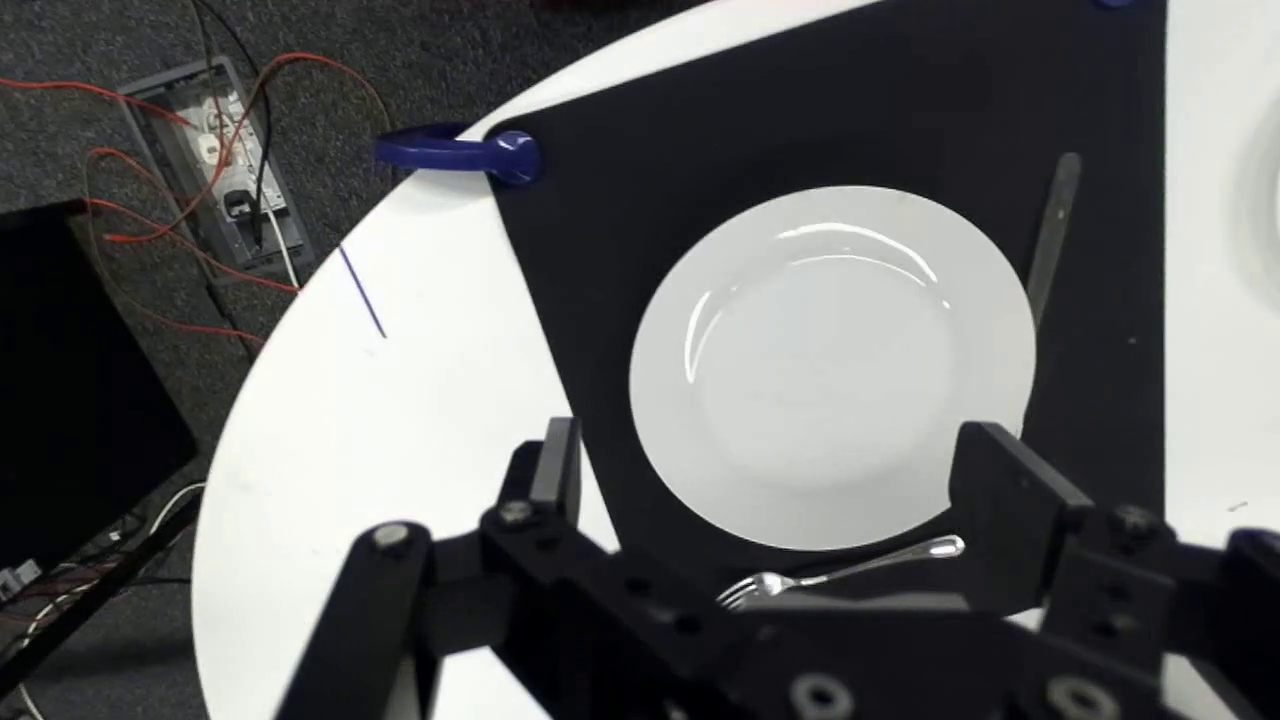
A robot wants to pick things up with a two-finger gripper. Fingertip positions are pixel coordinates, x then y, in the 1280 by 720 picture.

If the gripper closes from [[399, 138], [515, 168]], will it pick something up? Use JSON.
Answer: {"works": false, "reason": "too_narrow"}

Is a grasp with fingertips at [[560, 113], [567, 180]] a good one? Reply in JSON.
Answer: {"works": false, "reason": "misses"}

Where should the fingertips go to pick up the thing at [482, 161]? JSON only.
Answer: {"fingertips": [[450, 118], [459, 184]]}

